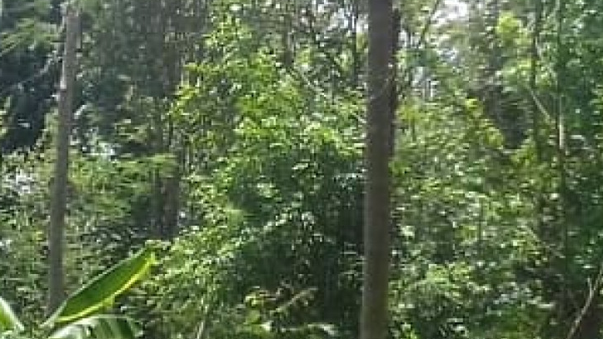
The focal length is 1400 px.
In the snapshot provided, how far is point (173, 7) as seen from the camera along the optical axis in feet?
62.6

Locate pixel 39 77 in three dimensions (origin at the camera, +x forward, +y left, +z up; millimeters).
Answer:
(24131, 4550, 1591)

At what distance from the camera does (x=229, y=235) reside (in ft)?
36.3

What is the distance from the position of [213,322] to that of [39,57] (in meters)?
13.8

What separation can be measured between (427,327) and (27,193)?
10004 mm

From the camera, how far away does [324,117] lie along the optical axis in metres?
11.2

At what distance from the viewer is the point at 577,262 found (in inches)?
498

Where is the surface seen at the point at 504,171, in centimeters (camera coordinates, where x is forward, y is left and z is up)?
(942, -136, -1)

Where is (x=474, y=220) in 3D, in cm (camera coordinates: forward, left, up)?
(1130, -140, -41)

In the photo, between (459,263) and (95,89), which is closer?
(459,263)

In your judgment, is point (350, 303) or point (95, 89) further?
point (95, 89)

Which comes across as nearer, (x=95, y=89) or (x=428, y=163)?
(x=428, y=163)

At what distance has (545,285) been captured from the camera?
1206 centimetres

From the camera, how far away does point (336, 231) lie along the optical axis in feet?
35.4

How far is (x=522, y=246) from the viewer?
445 inches

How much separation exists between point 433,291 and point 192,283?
2.06 m

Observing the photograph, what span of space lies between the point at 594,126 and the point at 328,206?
269 cm

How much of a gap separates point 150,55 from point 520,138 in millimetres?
6561

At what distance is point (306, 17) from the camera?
14.4 m

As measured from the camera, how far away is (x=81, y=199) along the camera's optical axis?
61.1 feet

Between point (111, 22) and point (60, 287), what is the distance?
8242 millimetres
